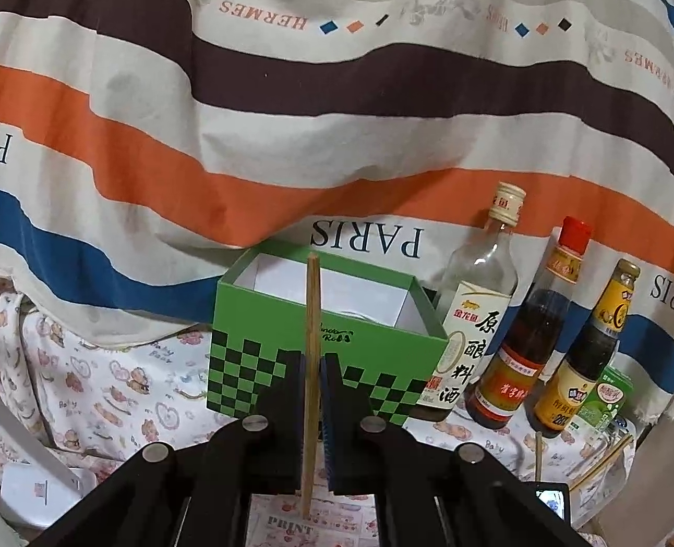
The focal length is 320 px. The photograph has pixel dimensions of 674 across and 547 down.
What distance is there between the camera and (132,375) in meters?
0.28

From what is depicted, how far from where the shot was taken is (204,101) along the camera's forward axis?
9.56 inches

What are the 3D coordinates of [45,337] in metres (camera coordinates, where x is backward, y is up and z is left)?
(-0.267, -0.079, 0.358)

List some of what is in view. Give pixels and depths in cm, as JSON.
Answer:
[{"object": "single wooden chopstick", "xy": [311, 327], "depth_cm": 13.4}, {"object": "green checkered box", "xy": [258, 348], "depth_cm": 23.1}, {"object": "tabletop", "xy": [112, 389], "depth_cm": 28.6}]

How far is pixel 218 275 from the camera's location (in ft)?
1.04

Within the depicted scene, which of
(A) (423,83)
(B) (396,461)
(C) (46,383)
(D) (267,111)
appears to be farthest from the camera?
(C) (46,383)

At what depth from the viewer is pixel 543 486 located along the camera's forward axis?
0.712 ft

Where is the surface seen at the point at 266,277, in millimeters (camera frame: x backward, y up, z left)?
(-352, -4, 78)

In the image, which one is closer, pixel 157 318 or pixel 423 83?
pixel 423 83

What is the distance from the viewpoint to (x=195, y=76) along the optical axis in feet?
0.75

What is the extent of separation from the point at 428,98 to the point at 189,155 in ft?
0.67

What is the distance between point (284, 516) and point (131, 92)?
0.46 metres

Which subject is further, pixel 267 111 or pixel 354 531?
pixel 354 531

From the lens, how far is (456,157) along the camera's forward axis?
31.2 cm

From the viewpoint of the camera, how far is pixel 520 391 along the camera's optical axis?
305 millimetres

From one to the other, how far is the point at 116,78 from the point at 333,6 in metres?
0.21

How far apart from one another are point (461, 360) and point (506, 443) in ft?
0.47

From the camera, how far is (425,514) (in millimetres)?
48
